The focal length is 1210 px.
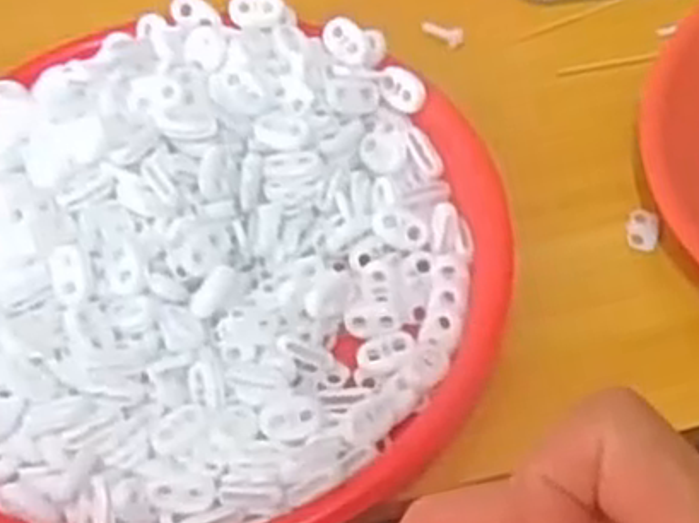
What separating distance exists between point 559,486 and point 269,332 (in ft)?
0.715

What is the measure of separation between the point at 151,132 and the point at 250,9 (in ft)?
0.229

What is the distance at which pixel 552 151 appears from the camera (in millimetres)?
558

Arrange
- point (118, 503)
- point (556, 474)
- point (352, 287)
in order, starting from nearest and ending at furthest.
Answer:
point (556, 474), point (118, 503), point (352, 287)

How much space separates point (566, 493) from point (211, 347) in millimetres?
222

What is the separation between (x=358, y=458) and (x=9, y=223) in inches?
6.08

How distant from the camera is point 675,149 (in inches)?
18.44

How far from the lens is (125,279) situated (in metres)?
0.452

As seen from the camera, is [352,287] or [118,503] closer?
[118,503]

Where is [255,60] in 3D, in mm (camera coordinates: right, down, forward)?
(-35, -78, 491)

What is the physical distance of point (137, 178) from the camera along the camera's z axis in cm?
46.7

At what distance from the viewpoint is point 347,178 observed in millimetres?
481

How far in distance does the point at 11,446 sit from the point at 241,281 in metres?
0.099

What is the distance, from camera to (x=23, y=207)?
46.1 centimetres

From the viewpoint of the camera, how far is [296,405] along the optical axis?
423 mm

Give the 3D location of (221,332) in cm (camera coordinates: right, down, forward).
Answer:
(-4.6, 2.6, 44.8)

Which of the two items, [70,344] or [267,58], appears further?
[267,58]

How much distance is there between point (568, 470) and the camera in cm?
24.2

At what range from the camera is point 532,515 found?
0.807 ft

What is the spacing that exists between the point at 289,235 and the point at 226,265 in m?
0.027

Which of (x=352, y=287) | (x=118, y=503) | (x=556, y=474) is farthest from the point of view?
(x=352, y=287)

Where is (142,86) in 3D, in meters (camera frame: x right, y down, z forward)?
(-0.077, -0.066, 0.485)

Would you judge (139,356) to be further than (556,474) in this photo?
Yes
